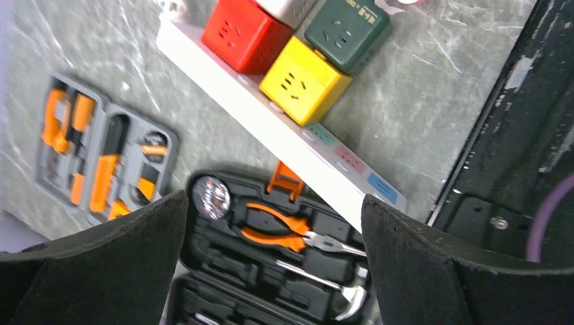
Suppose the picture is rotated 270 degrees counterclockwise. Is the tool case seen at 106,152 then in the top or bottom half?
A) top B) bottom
A)
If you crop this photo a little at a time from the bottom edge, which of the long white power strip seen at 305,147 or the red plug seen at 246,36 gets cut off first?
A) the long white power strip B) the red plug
A)
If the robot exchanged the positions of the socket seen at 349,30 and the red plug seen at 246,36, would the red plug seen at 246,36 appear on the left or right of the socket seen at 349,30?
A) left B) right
B)
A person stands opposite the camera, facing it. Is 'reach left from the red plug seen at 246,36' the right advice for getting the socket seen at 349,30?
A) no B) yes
B)
